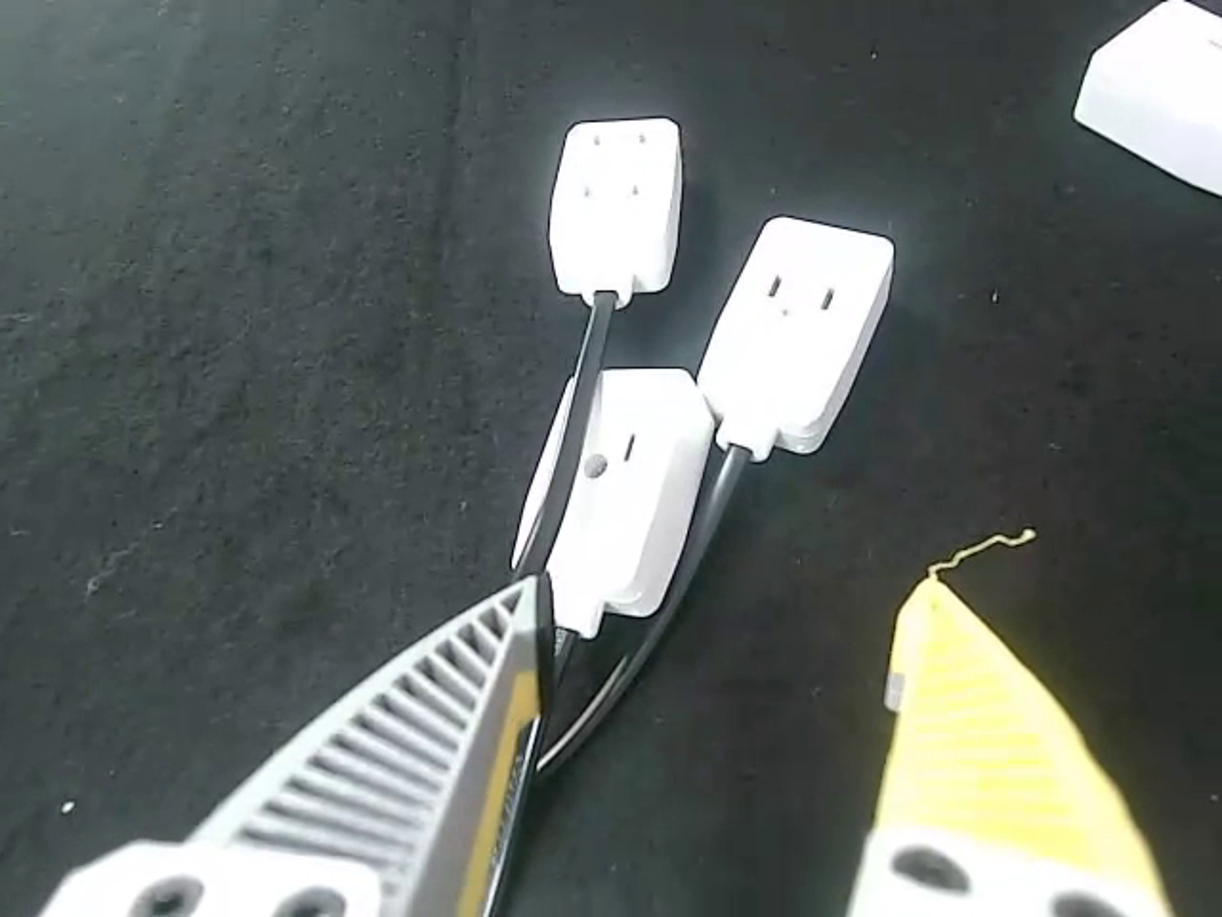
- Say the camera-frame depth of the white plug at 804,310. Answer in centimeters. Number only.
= 18
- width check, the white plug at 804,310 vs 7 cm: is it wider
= nope
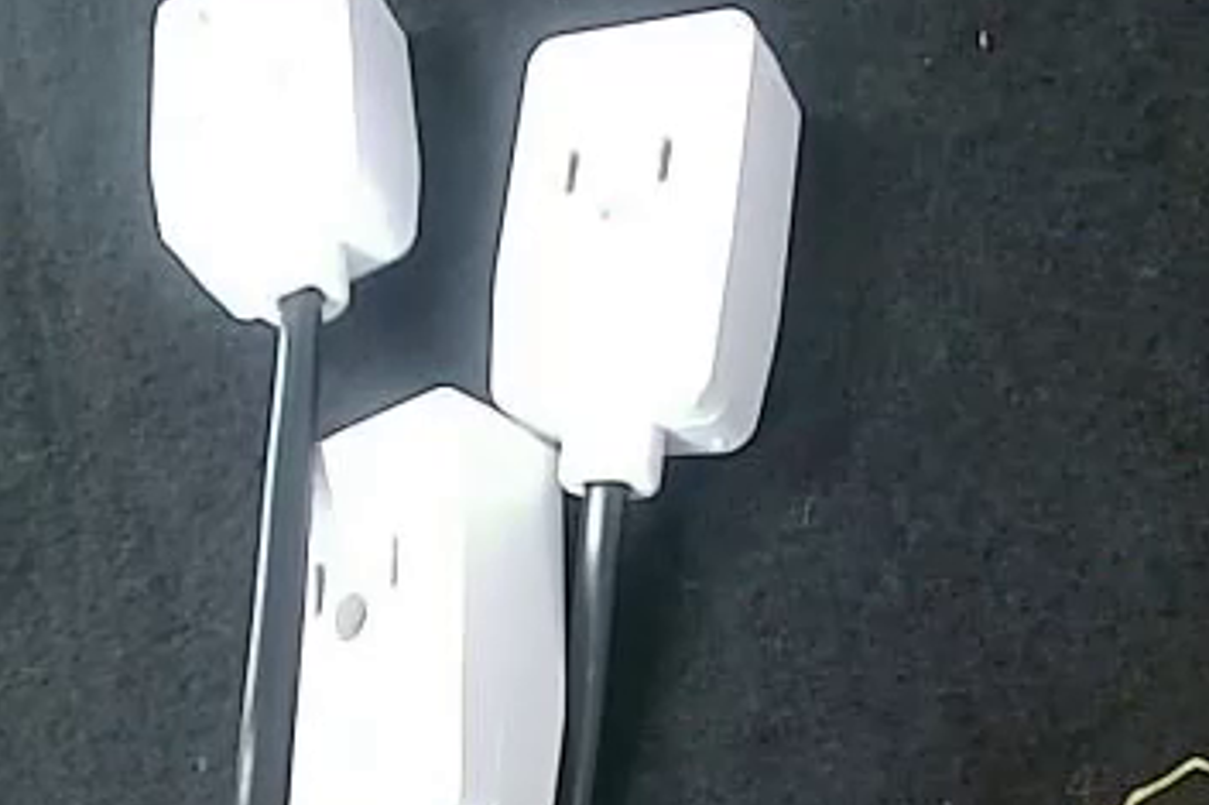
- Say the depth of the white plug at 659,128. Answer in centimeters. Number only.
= 18
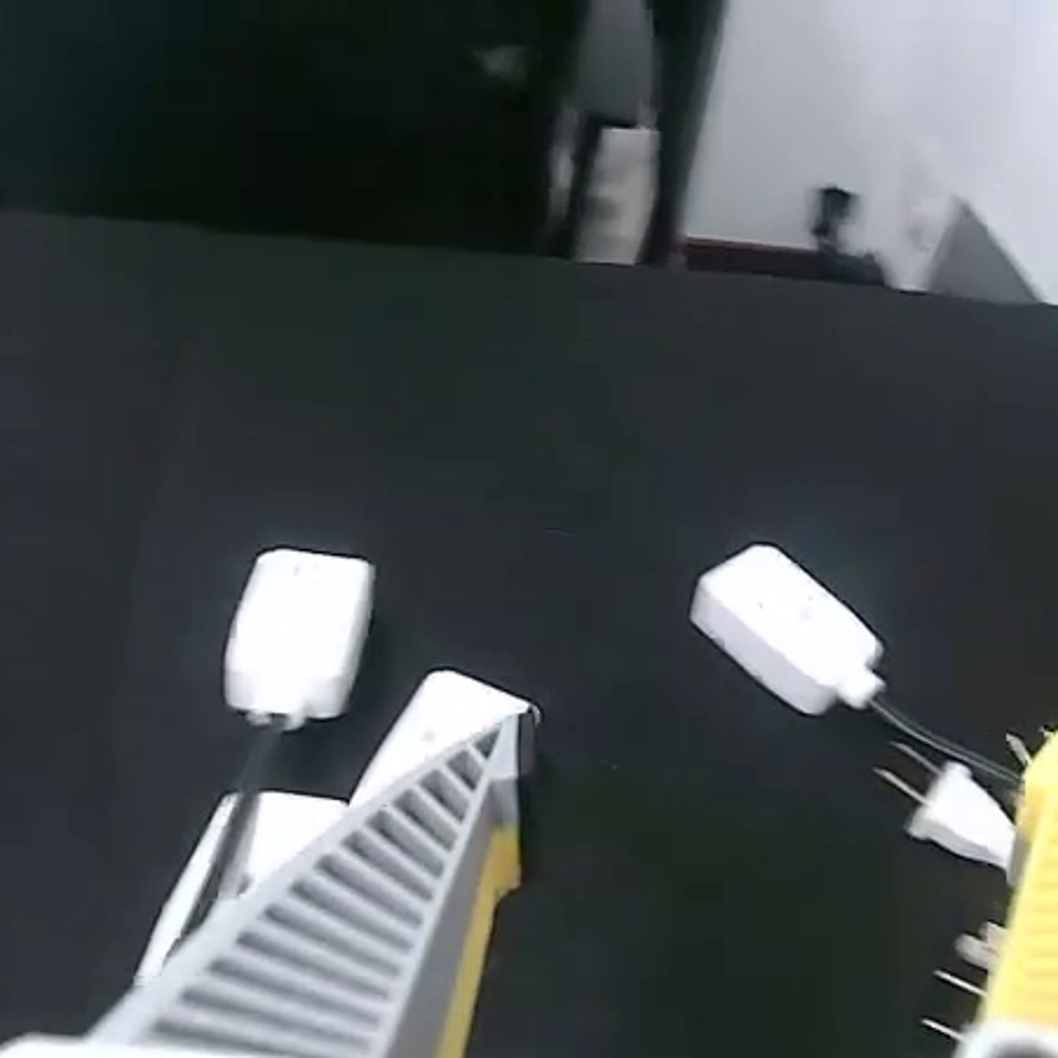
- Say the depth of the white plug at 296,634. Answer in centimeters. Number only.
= 27
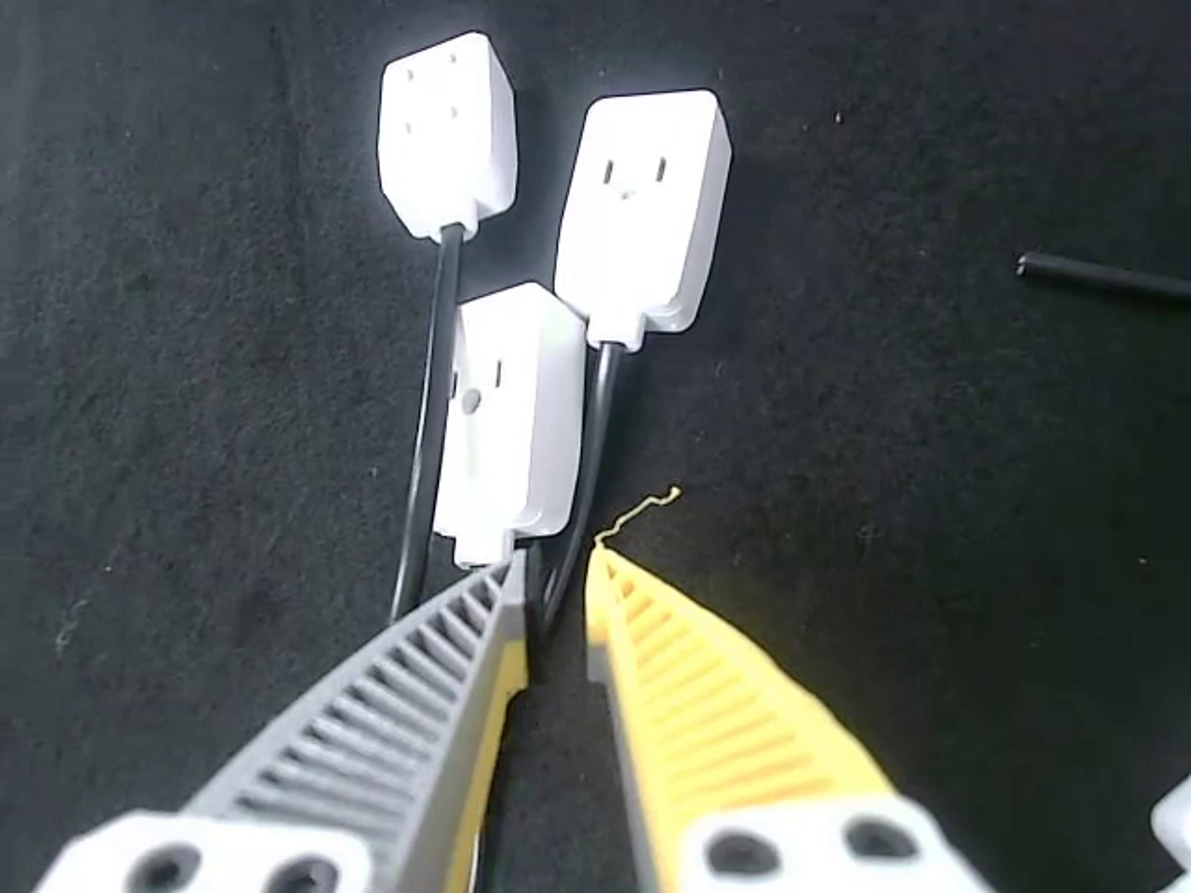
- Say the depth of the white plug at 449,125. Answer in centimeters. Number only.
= 19
